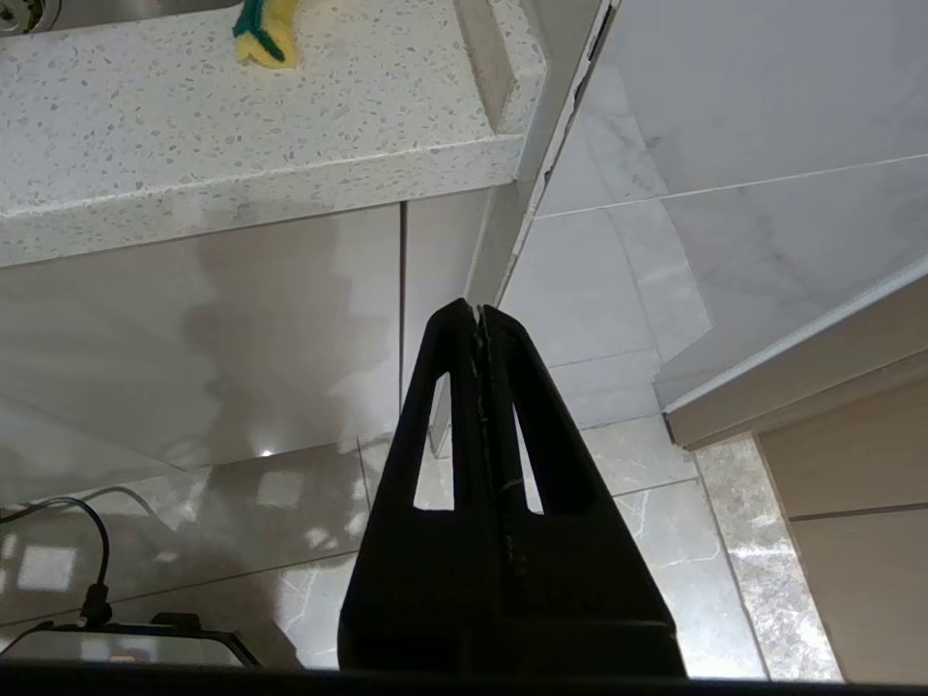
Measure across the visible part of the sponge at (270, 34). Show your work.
Physical size ≈ 2.8 cm
Edges: (233, 34), (293, 34)
Size in pixels = 293 − 233 = 60 px
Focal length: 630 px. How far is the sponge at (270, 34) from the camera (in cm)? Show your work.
Distance from the camera = focal length × physical size ÷ size in pixels = 630 × 2.8 ÷ 60 = 29.4 cm
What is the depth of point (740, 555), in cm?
108.3
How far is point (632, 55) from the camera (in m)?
0.249
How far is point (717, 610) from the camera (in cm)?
105.8
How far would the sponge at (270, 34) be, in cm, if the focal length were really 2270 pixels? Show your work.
Distance from the camera = focal length × physical size ÷ size in pixels = 2270 × 2.8 ÷ 60 = 105.9 cm
